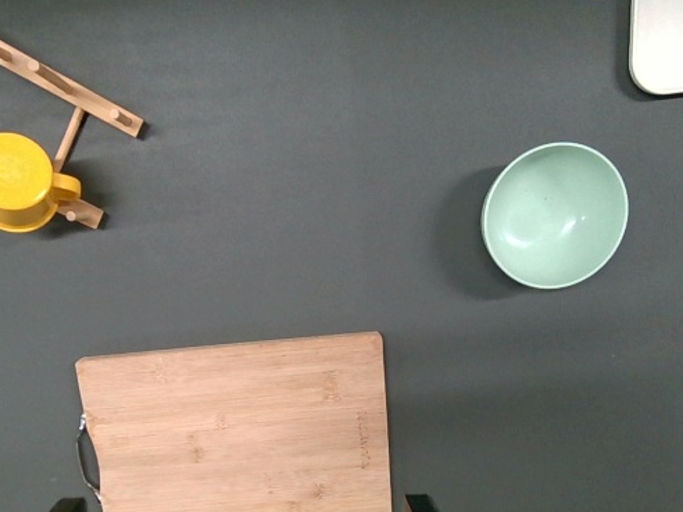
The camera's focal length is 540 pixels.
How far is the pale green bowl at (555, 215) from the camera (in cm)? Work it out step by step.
Actual size ~ 13.2 cm
Edge pixels: (506, 166), (604, 264)
Apparent size = sqrt((604 - 506)**2 + (264 - 166)**2) = 139 px
Distance from the camera = focal length * actual size / apparent size = 540 * 13.2 / 139 = 51.3 cm
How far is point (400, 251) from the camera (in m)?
0.562
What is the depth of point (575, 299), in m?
0.570
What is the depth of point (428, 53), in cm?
52.2
